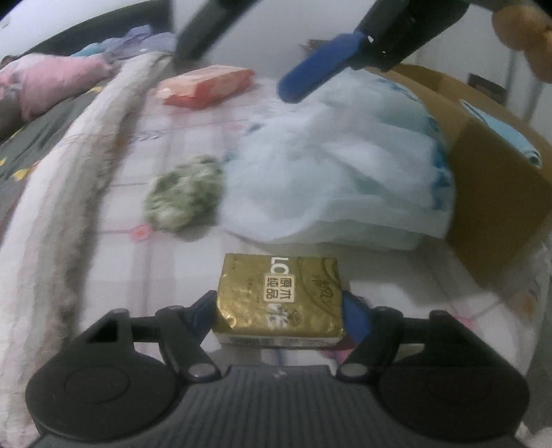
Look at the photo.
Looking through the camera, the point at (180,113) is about 393 mm away.
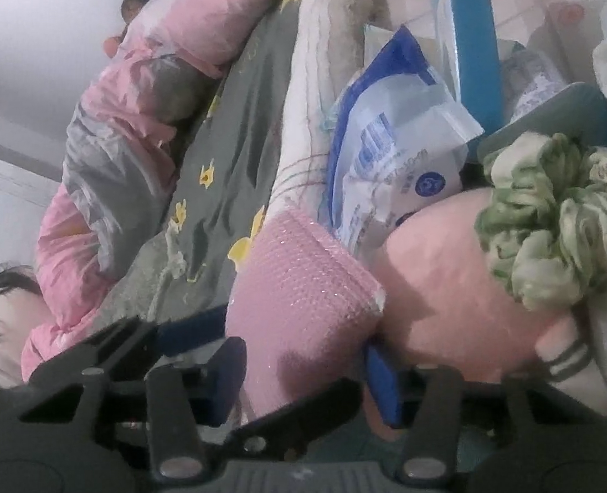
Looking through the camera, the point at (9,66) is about 2430 mm away.
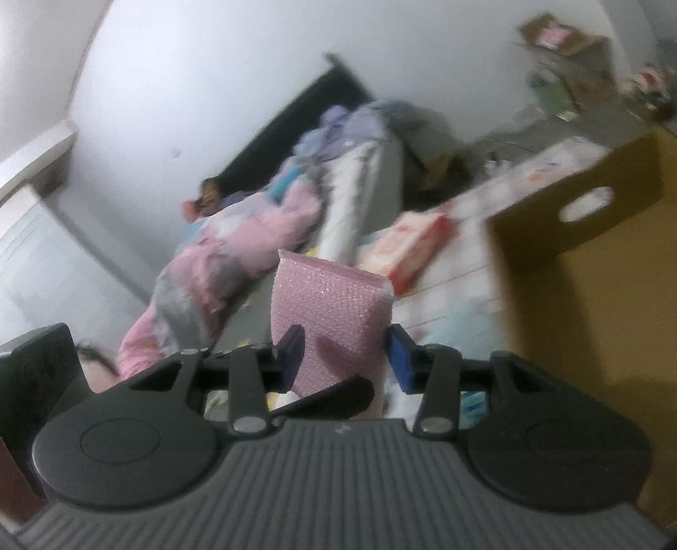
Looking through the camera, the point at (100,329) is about 2213 mm away.
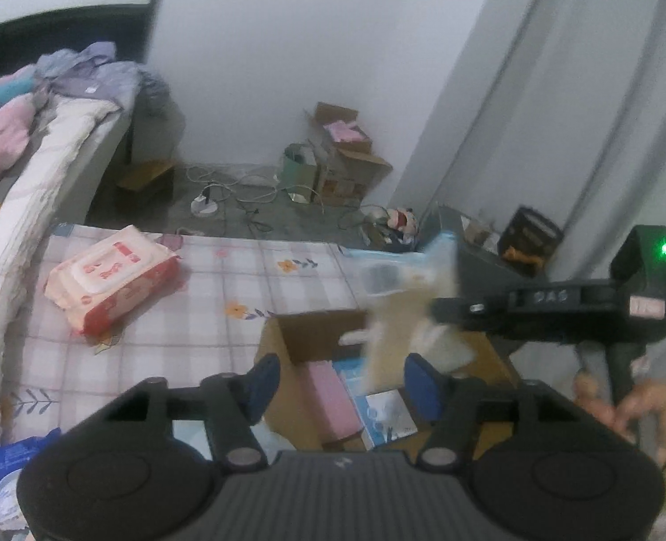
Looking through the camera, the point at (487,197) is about 1452 mm away.
